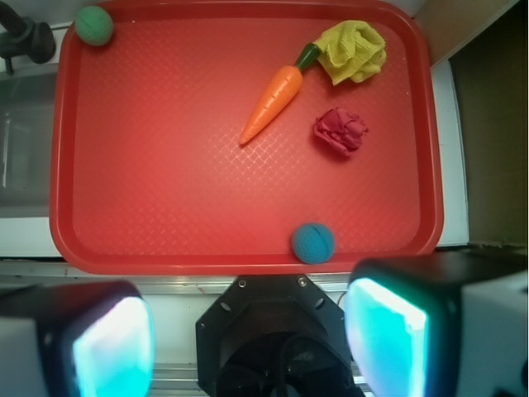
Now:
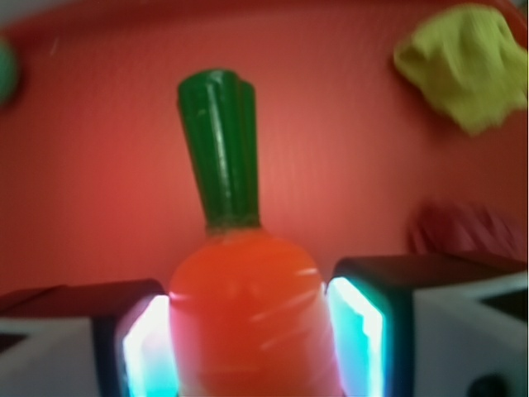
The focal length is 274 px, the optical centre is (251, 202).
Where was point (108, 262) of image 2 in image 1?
[147, 139]
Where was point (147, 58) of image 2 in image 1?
[185, 37]
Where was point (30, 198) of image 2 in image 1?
[106, 99]
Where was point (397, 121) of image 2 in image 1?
[311, 86]
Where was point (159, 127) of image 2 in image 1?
[186, 72]
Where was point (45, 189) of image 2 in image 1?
[116, 96]
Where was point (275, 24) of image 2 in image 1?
[254, 30]
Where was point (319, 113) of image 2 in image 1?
[271, 77]
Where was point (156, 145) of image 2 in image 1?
[183, 81]
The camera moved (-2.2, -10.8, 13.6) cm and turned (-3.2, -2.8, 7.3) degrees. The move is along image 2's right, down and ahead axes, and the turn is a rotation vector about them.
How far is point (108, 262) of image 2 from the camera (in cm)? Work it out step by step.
Match in image 1: (147, 139)
Lens distortion: small
With the camera's turn undone = (147, 139) rotated by (3.2, 2.8, -7.3) degrees = (153, 137)
Shift in y = 137 - 262 = -125 px
Pixels from centre = 137 - 202 = -65 px
Depth = (focal length · move down - pixels from centre · move ahead) / shift = (274 · (-10.8) - (-65) · 13.6) / (-125) = (-2959.2 - (-884)) / (-125) = -2075.2 / (-125) = 16.6 cm
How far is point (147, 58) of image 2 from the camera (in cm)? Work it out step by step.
Match in image 1: (185, 37)
Lens distortion: too large to triangulate
Depth ≈ 16.2 cm
